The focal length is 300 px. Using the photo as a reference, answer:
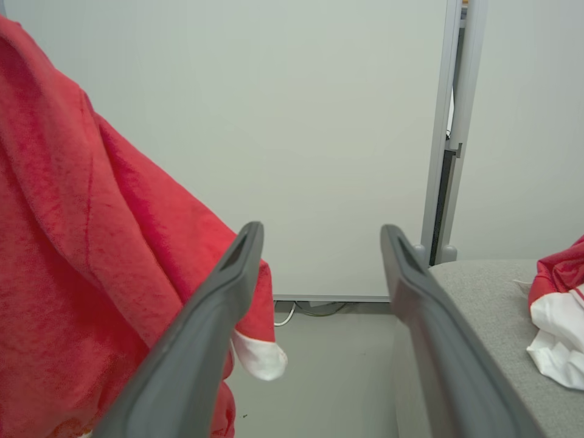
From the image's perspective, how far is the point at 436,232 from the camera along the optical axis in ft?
2.396

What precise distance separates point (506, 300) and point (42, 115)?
0.455 meters

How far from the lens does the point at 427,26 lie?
0.553 metres

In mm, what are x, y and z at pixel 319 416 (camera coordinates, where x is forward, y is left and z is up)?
(597, -54, -401)

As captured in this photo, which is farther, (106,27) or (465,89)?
(106,27)

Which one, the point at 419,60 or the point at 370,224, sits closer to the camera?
the point at 419,60

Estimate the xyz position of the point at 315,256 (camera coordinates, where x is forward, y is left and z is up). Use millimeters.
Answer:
(787, -62, -99)

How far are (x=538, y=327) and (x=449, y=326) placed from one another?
0.345 meters

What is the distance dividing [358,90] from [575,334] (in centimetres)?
55.0

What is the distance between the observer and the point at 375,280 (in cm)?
79.0

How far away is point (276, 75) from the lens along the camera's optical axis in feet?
2.084

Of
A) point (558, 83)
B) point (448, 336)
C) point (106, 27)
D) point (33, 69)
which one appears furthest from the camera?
point (106, 27)

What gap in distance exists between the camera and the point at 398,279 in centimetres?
8.0

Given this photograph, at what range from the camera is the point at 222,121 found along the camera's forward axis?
2.267ft

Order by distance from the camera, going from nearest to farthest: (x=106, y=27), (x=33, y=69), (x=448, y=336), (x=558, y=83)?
(x=448, y=336), (x=33, y=69), (x=558, y=83), (x=106, y=27)

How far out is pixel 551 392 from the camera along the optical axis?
231 millimetres

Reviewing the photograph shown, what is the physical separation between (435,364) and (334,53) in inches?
25.92

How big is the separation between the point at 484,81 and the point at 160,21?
68.3 cm

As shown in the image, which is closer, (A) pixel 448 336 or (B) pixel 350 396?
(A) pixel 448 336

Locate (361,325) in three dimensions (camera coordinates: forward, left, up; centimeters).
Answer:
(82.1, -19.4, -29.9)

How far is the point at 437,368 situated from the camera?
0.191 feet

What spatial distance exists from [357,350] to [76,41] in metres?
0.962

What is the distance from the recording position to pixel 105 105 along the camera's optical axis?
71.6 cm
